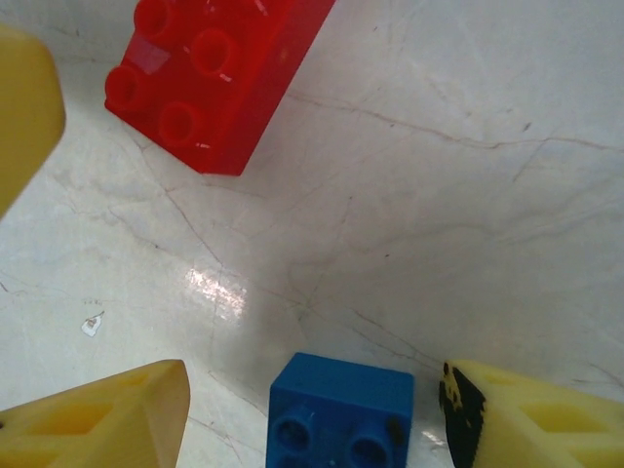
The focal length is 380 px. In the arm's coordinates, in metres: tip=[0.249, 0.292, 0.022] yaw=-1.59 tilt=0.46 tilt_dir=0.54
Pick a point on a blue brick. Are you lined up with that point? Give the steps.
Blue brick: pixel (338, 413)
Spot straight below the gripper: (313, 379)
Offset right in the image ≈ 0.008 m
Offset up in the image ≈ -0.004 m
Image right, in the arm's axes = (cos(yaw), sin(yaw)) = (cos(-1.59), sin(-1.59)) = (-0.019, -1.000)
Image up, in the arm's axes = (-sin(yaw), cos(yaw)) = (1.000, -0.019)
Move = offset right × image right + offset up × image up = 0.008 × (-0.019, -1.000) + (-0.004) × (1.000, -0.019) = (-0.004, -0.008) m
Goal = tip + move = (0.249, 0.292) + (-0.004, -0.008) = (0.245, 0.284) m
Distance to move = √((-0.004)² + (-0.008)²) = 0.009 m
Lined up (within 0.02 m)? 0.009 < 0.02, so yes
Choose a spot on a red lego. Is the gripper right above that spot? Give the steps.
Red lego: pixel (200, 82)
Spot straight below the gripper: (313, 379)
Offset right in the image ≈ -0.021 m
Offset up in the image ≈ 0.069 m
Image right, in the arm's axes = (cos(yaw), sin(yaw)) = (cos(-1.59), sin(-1.59)) = (-0.019, -1.000)
Image up, in the arm's axes = (-sin(yaw), cos(yaw)) = (1.000, -0.019)
Move = offset right × image right + offset up × image up = -0.021 × (-0.019, -1.000) + 0.069 × (1.000, -0.019) = (0.069, 0.020) m
Goal = tip + move = (0.249, 0.292) + (0.069, 0.020) = (0.318, 0.312) m
Distance to move = √(0.069² + 0.020²) = 0.072 m
Lined up (within 0.02 m)? 0.072 ≥ 0.02, so no
